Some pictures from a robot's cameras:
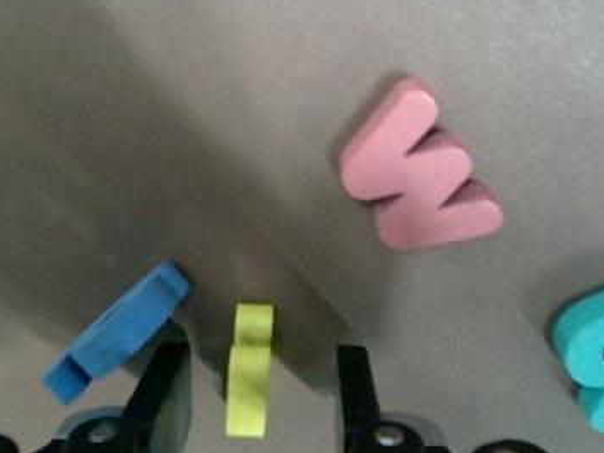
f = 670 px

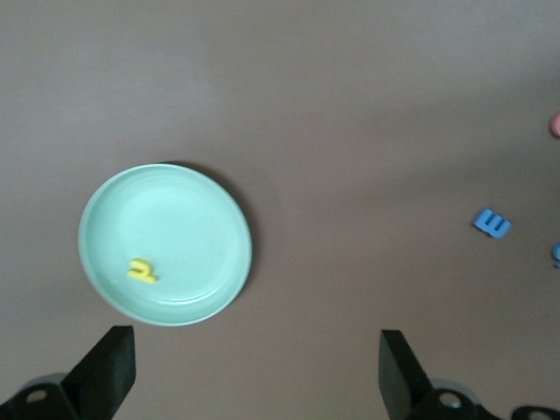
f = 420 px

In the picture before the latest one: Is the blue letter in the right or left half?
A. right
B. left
B

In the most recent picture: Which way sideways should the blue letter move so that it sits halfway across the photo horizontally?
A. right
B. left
B

